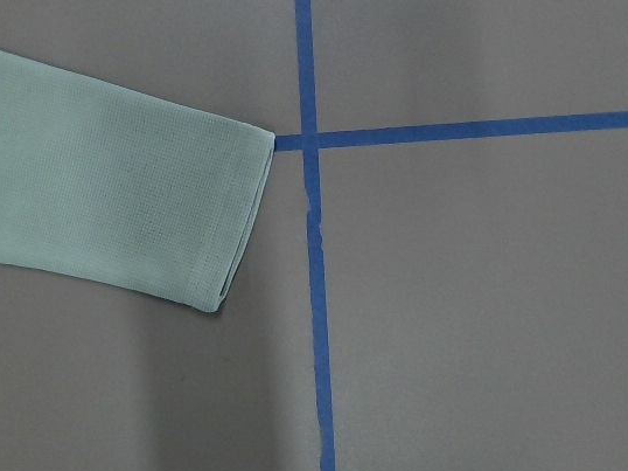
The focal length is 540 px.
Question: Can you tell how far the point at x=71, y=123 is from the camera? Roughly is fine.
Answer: Roughly 35 centimetres from the viewpoint.

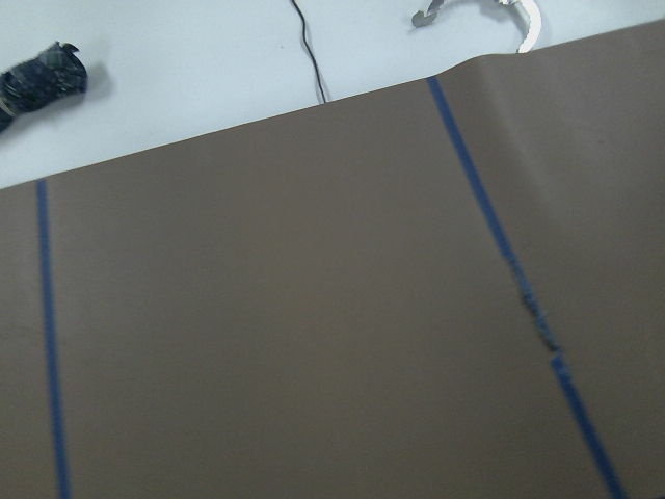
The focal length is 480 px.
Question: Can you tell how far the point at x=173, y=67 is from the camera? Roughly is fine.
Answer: Roughly 55 centimetres from the viewpoint.

